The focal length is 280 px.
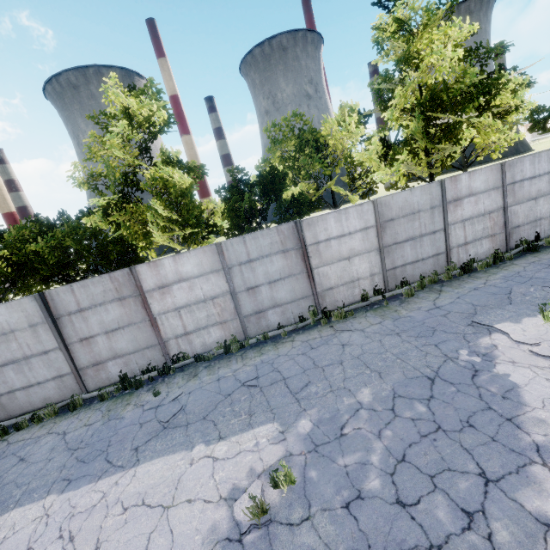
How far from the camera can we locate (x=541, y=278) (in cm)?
895

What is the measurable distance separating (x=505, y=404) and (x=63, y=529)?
8.22m

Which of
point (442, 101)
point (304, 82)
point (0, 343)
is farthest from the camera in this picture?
point (304, 82)

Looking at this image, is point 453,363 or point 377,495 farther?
point 453,363

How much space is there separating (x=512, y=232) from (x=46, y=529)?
16999 mm

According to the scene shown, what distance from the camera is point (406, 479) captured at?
4191mm

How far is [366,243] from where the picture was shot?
406 inches

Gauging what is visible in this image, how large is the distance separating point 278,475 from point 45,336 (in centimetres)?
872

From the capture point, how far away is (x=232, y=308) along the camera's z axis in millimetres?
9969

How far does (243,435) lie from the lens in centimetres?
588

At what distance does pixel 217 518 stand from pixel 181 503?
82 cm

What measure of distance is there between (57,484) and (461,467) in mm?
7895

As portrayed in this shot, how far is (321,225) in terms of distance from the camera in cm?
976

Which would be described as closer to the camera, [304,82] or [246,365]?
[246,365]

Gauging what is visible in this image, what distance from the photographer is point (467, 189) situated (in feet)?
35.6

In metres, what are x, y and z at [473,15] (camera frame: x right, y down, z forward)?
(55.66, -72.73, 76.94)

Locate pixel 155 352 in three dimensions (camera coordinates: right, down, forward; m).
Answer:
(-4.23, 2.75, 9.71)

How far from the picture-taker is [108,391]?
29.1ft

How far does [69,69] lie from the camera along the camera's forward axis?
59906mm

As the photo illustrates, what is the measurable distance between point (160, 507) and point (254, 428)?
2.09 meters

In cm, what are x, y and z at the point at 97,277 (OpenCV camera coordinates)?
(-582, 7, 902)

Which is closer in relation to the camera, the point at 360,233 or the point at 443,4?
the point at 360,233

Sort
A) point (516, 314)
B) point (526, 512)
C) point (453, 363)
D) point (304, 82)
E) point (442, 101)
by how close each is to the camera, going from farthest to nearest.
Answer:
point (304, 82)
point (442, 101)
point (516, 314)
point (453, 363)
point (526, 512)
